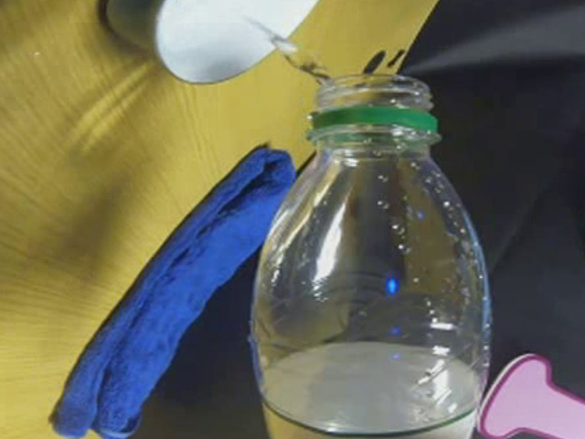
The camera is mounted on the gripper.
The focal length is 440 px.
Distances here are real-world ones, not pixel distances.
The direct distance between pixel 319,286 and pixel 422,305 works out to 2.4 cm.
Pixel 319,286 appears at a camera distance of 9.8 cm.
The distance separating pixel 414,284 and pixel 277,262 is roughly 3.3 cm.
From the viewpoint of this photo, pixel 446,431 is 9.2 cm away.
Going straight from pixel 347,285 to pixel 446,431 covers 4.9 cm.
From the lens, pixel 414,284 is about 9.4 cm away.
